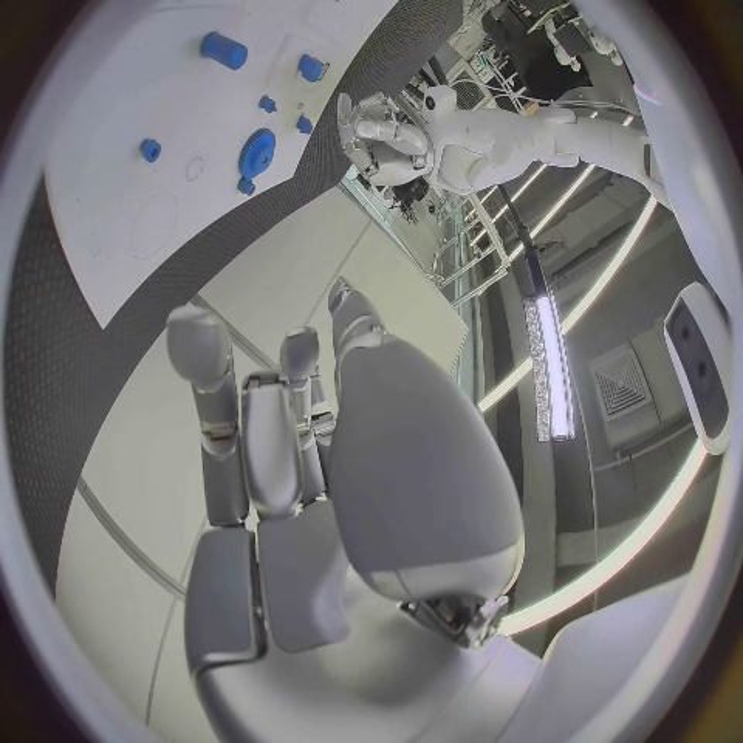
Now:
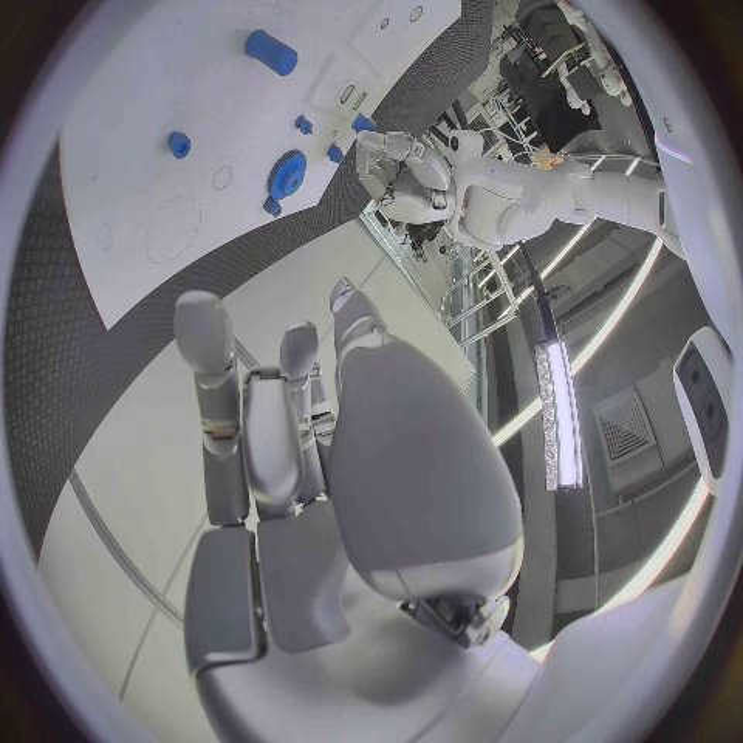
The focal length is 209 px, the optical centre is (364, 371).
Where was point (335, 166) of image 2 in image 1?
[306, 137]
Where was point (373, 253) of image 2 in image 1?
[359, 218]
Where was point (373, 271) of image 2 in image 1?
[360, 238]
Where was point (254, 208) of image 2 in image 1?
[229, 190]
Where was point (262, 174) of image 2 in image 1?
[232, 157]
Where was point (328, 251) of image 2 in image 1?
[312, 221]
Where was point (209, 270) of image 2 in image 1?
[192, 256]
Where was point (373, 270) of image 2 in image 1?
[360, 236]
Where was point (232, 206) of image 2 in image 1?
[207, 193]
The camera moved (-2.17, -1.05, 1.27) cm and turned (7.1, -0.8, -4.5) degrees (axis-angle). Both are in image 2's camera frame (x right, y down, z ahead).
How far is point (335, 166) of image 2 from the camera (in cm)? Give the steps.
Match in image 1: (306, 137)
Lens distortion: too large to triangulate
Estimated depth ≈ 31.7 cm
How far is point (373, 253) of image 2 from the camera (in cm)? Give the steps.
Match in image 1: (359, 218)
Lens distortion: too large to triangulate
Estimated depth ≈ 117.5 cm
